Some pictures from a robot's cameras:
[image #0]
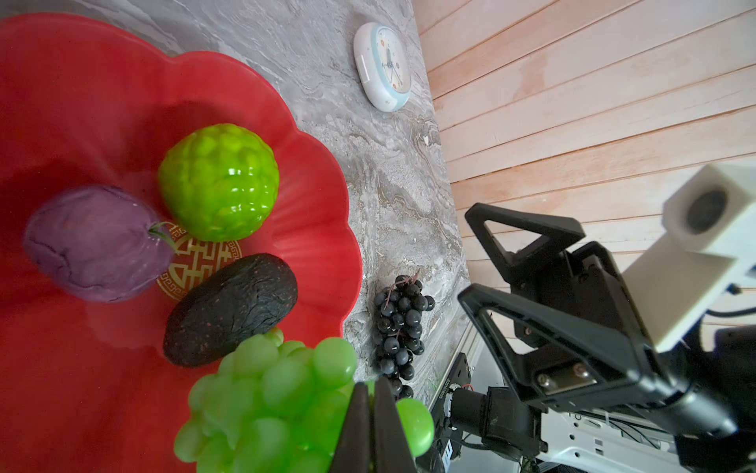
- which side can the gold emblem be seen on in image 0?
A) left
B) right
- A
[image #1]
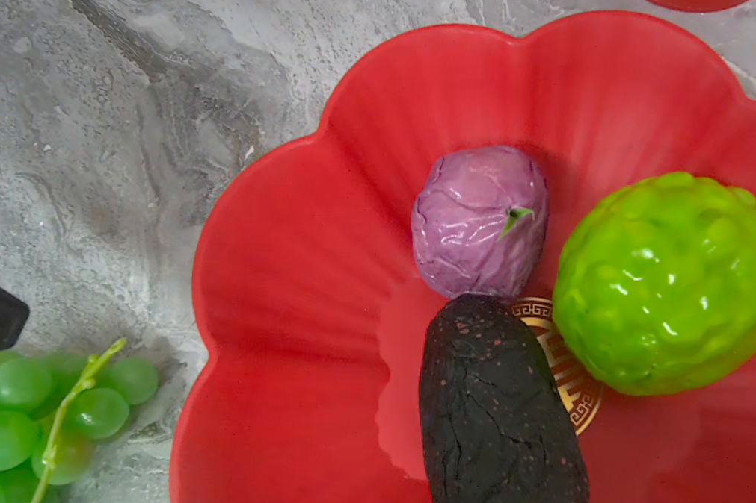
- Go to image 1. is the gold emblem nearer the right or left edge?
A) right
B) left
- A
